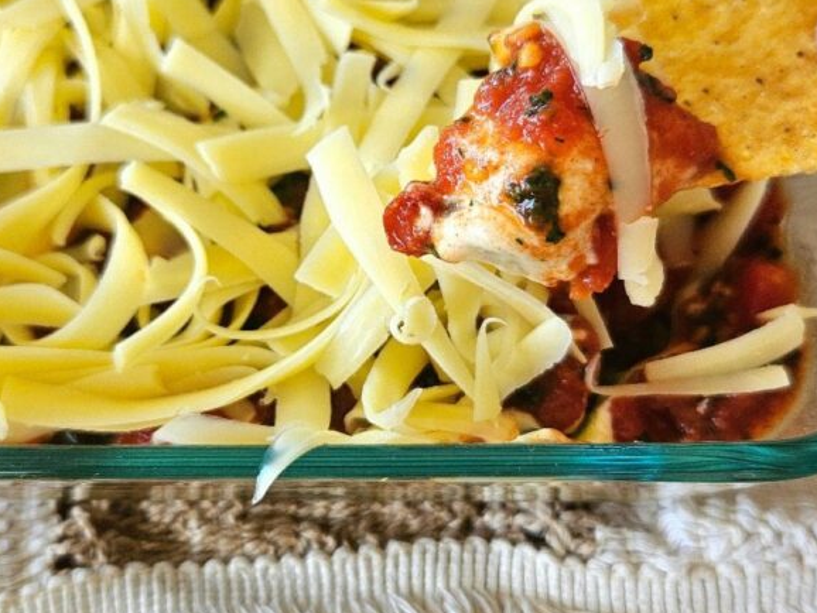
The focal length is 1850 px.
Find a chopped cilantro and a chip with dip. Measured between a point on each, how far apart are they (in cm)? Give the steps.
Chopped cilantro: at (539, 201), depth ≈ 26.2 cm
Chip with dip: at (636, 103), depth ≈ 27.2 cm
Offset in the image plane ≈ 2.1 cm
Depth offset = 27.2 - 26.2 = 1.0 cm
Distance = √(offset in the image plane² + depth offset²) = √(2.1² + 1.0²) = 2.3 cm
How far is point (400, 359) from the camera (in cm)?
29.9
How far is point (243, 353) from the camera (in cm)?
30.3
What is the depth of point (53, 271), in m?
0.312
